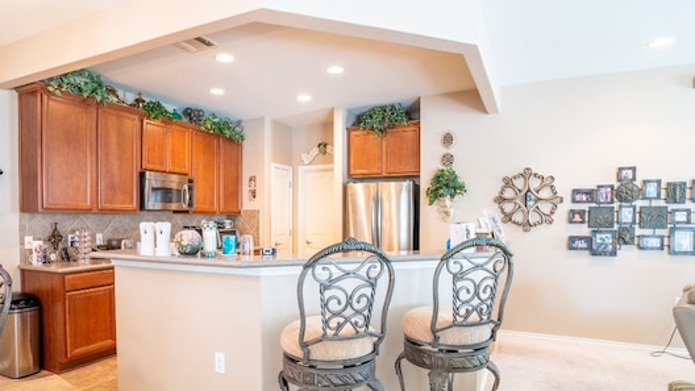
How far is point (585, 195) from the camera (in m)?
4.125
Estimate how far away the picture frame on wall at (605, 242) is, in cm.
407.0
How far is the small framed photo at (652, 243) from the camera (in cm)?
392.0
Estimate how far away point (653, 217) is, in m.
3.898
